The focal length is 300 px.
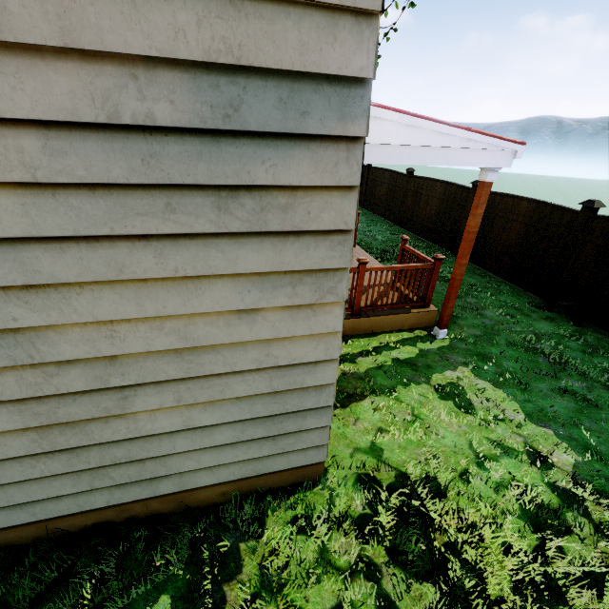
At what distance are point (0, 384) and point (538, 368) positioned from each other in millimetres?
6384

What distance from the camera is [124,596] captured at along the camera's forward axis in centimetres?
230

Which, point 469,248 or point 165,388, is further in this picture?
point 469,248

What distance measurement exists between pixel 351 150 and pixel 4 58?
151cm

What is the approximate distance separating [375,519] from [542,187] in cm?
3904

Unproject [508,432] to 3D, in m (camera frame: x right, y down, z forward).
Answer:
(2.53, 1.59, 3.77)

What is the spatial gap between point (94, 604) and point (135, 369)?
1868mm

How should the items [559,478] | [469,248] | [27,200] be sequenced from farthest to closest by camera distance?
[469,248] > [559,478] > [27,200]

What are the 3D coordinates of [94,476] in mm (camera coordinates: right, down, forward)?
(-1608, 1317, 2334)

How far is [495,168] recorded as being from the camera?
4.19 meters

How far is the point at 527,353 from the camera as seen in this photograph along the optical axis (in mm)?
5246

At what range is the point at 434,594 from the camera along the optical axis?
91.7 inches

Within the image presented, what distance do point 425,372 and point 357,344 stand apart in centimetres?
116

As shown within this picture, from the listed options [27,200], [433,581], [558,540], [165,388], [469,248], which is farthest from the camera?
[469,248]

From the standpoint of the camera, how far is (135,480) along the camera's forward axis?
2.45m

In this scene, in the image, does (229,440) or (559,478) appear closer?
(229,440)

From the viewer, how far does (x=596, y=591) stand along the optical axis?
96.1 inches

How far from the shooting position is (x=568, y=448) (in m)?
3.59

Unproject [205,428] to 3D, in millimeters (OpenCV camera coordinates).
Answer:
(-778, 972, 2383)

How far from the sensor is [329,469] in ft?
10.4

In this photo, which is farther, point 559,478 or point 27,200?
point 559,478

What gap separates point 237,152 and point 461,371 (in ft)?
15.2

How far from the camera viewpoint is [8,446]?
2.02m
